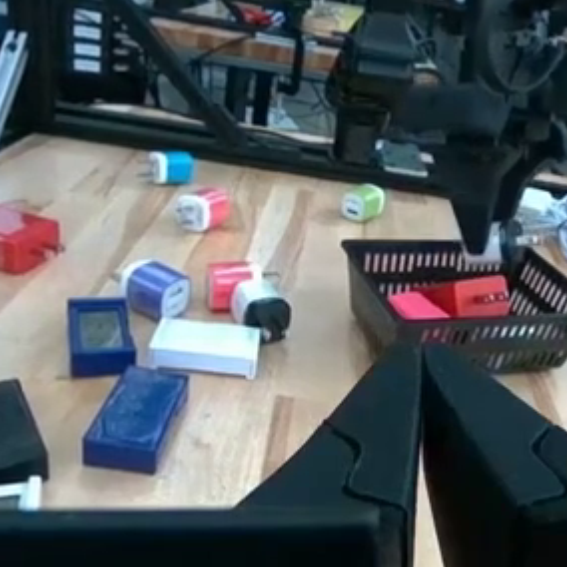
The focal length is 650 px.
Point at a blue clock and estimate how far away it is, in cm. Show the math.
Position in the image: (100, 342)
Opposite edges: (68, 337), (130, 337)
Size in the image = 130 - 68 = 62 px
Real size ~ 3.4 cm
Depth = focal length * real size / size in the image = 650 * 3.4 / 62 = 35.6 cm
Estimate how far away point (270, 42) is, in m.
1.68
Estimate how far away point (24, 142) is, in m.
0.69
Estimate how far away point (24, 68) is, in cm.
67.7
